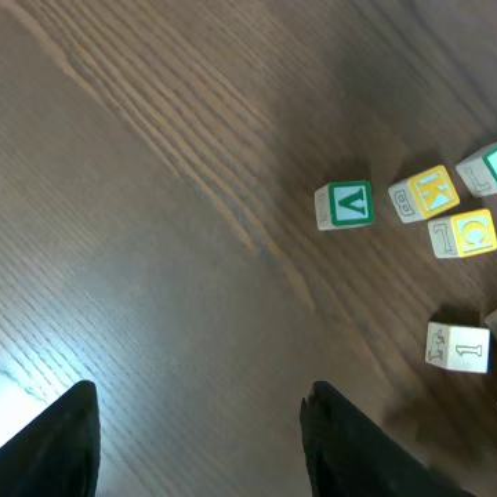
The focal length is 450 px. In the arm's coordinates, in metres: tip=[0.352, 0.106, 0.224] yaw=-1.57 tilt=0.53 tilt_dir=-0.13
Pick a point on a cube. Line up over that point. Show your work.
Cube: pixel (343, 199)
Where the gripper would land: (170, 317)
Gap right in the picture: about 0.116 m
Gap up in the picture: about 0.084 m
Picture right, in the arm's axes = (cos(yaw), sin(yaw)) = (cos(-1.57), sin(-1.57)) = (0.001, -1.000)
Picture up, in the arm's axes = (-sin(yaw), cos(yaw)) = (1.000, 0.001)
Move = gap right * picture right + gap up * picture up = 0.116 * (0.001, -1.000) + 0.084 * (1.000, 0.001) = (0.084, -0.116) m
Target = tip + move = (0.352, 0.106) + (0.084, -0.116) = (0.436, -0.010) m
Length of the move = sqrt(0.084^2 + (-0.116)^2) = 0.143 m
Lined up already (within 0.02 m)? 0.143 >= 0.02, so no
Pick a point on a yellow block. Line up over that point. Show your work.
Yellow block: pixel (432, 188)
Where the gripper would land: (170, 317)
Gap right in the picture: about 0.180 m
Gap up in the picture: about 0.093 m
Picture right, in the arm's axes = (cos(yaw), sin(yaw)) = (cos(-1.57), sin(-1.57)) = (0.001, -1.000)
Picture up, in the arm's axes = (-sin(yaw), cos(yaw)) = (1.000, 0.001)
Move = gap right * picture right + gap up * picture up = 0.180 * (0.001, -1.000) + 0.093 * (1.000, 0.001) = (0.093, -0.180) m
Target = tip + move = (0.352, 0.106) + (0.093, -0.180) = (0.445, -0.074) m
Length of the move = sqrt(0.093^2 + (-0.180)^2) = 0.203 m
Lined up already (within 0.02 m)? 0.203 >= 0.02, so no
